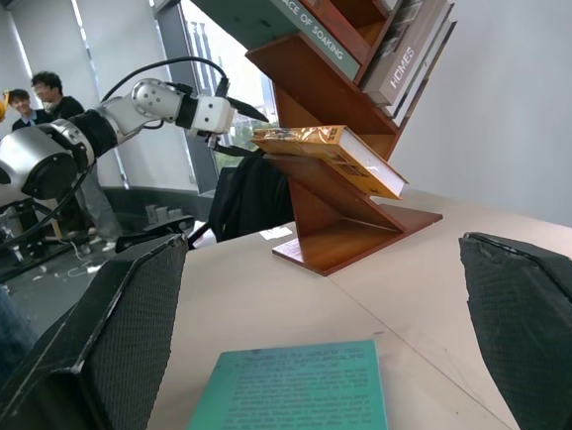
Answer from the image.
1. What's the z-distance of the spot at pixel (510, 395) from the camera in inches?
3.1
2. What's the z-distance of the spot at pixel (435, 48) from the camera in inches?
24.8
3. What's the z-distance of the spot at pixel (137, 366) from the camera in inches?
2.8
4. What's the z-distance of the spot at pixel (384, 319) from the camera in inches?
17.7
5. What's the z-distance of the spot at pixel (102, 138) from the camera in inches?
19.4
6. What's the z-distance of the spot at pixel (371, 268) from the camera in inches?
22.7
